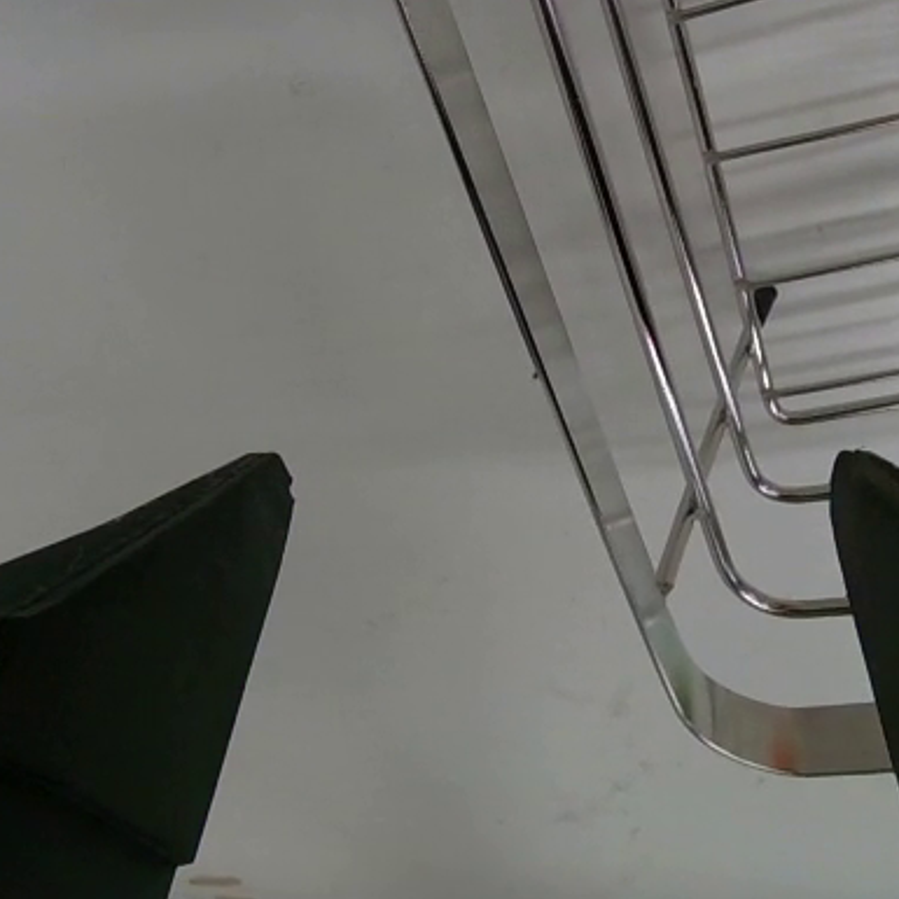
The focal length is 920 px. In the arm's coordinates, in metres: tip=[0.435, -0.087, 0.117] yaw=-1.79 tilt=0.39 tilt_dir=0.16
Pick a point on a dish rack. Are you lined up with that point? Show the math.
Dish rack: at (734, 297)
Where the gripper would land: (623, 241)
Error right in the picture ~ 0.030 m
Error up in the picture ~ -0.014 m
Picture right, in the arm's axes = (cos(yaw), sin(yaw)) = (cos(-1.79), sin(-1.79)) = (-0.217, -0.976)
Picture up, in the arm's axes = (-sin(yaw), cos(yaw)) = (0.976, -0.217)
Move = error right * picture right + error up * picture up = 0.030 * (-0.217, -0.976) + (-0.014) * (0.976, -0.217) = (-0.020, -0.026) m
Goal = tip + move = (0.435, -0.087) + (-0.020, -0.026) = (0.415, -0.113) m
Length of the move = sqrt((-0.020)**2 + (-0.026)**2) = 0.033 m
Lined up (within 0.02 m)? 0.033 >= 0.02, so no
